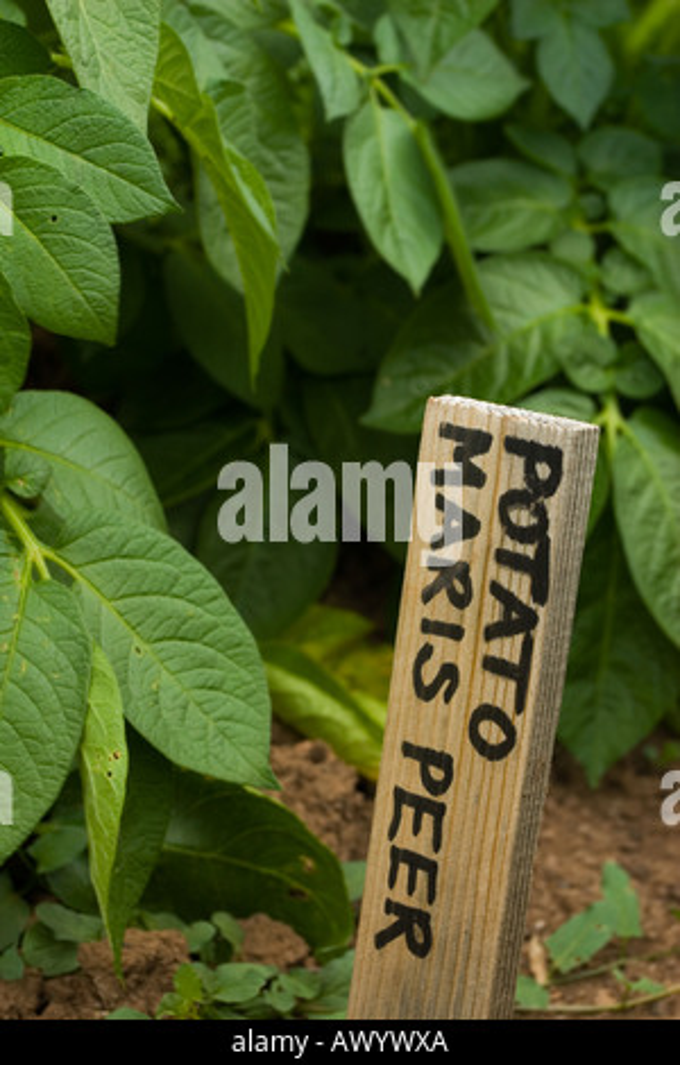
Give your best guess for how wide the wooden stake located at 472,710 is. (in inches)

About 2.1 inches, judging by the image.

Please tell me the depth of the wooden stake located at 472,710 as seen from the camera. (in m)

It's 0.758 metres away.

